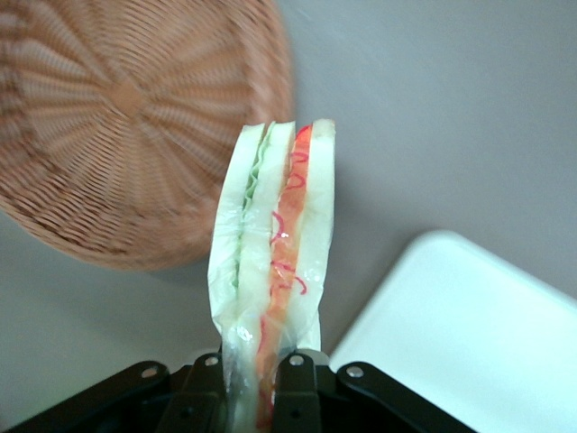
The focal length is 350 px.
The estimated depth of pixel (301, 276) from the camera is 13 centimetres.
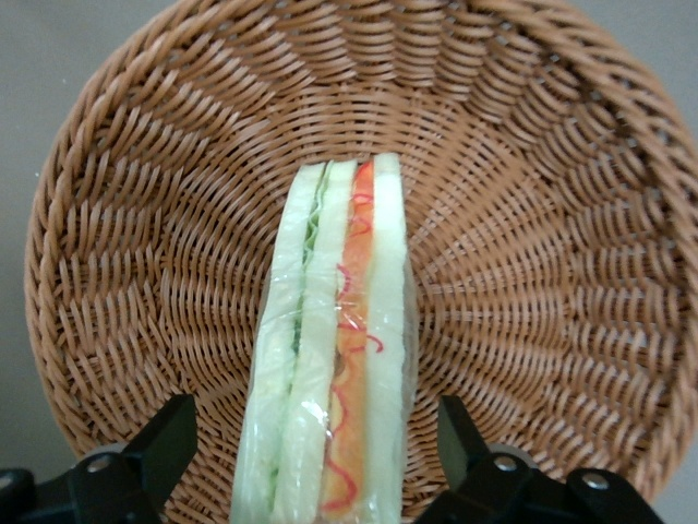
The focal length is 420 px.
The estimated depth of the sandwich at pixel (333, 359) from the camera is 13 centimetres.
